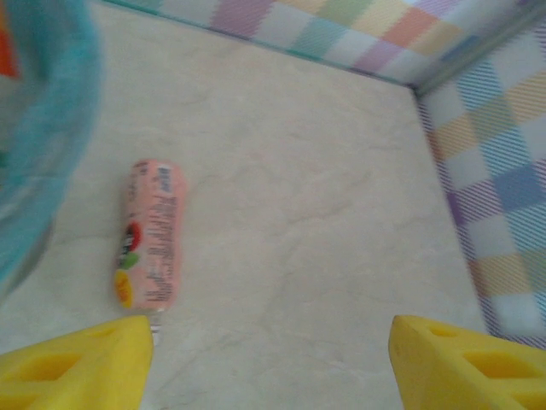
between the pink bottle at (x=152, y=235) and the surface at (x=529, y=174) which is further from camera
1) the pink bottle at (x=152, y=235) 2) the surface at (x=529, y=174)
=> 2
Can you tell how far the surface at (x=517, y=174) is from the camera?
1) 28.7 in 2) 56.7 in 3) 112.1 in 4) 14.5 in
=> 1
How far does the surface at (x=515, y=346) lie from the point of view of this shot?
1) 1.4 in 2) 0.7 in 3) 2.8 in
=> 3
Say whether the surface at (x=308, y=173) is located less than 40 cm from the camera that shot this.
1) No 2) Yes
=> 1
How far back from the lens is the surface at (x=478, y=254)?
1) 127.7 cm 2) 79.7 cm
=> 2
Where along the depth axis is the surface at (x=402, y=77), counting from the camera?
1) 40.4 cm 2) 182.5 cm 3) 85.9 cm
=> 3
